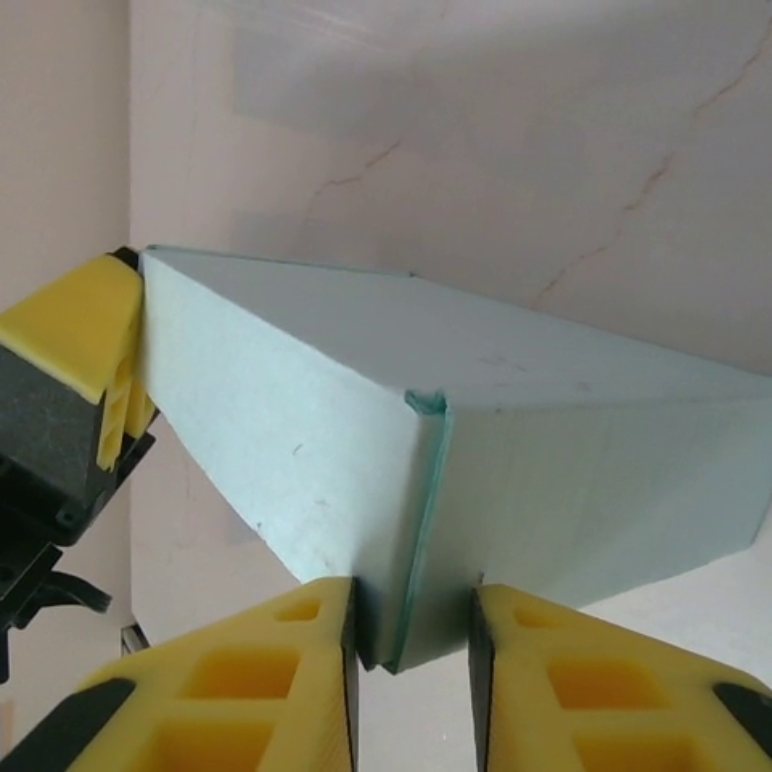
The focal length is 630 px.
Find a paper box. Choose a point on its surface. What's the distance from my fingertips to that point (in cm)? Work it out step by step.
Where the fingertips would meet: pixel (424, 612), depth ≈ 9.4 cm
Paper box: pixel (547, 467), depth ≈ 8.9 cm
Forward = object depth − fingertip depth = 8.9 − 9.4 = -0.5 cm
Right of the fingertips ≈ 1.7 cm
Down from the fingertips ≈ -2.2 cm
Total distance = √(forward² + right² + down²) = √((-0.5)² + 1.7² + (-2.2)²) = 2.8 cm
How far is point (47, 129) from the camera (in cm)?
62.6
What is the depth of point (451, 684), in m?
0.239
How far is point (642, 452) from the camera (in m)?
0.102
